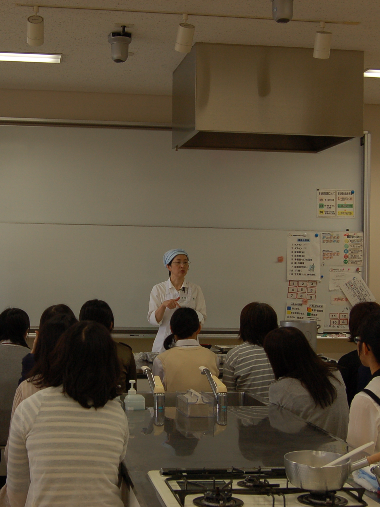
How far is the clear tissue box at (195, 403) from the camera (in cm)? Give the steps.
Edge pixels: (176, 403), (214, 403)
Real size: about 15.4 cm
Size in pixels = 214 - 176 = 38 px
Focal length: about 570 px
Distance from the camera = focal length * real size / size in pixels = 570 * 15.4 / 38 = 231.0 cm
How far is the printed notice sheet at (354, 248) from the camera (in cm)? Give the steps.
Edge pixels: (353, 232), (353, 265)
Real size: about 28.5 cm
Size in pixels = 265 - 232 = 33 px
Distance from the camera = focal length * real size / size in pixels = 570 * 28.5 / 33 = 492.3 cm
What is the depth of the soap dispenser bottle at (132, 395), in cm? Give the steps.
Edge pixels: (134, 380), (134, 410)
Real size: about 12.4 cm
Size in pixels = 410 - 380 = 30 px
Distance from the camera = focal length * real size / size in pixels = 570 * 12.4 / 30 = 235.6 cm
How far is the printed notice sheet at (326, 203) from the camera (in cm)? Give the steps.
Edge pixels: (326, 189), (326, 217)
Real size: about 24.8 cm
Size in pixels = 217 - 189 = 28 px
Distance from the camera = focal length * real size / size in pixels = 570 * 24.8 / 28 = 504.9 cm
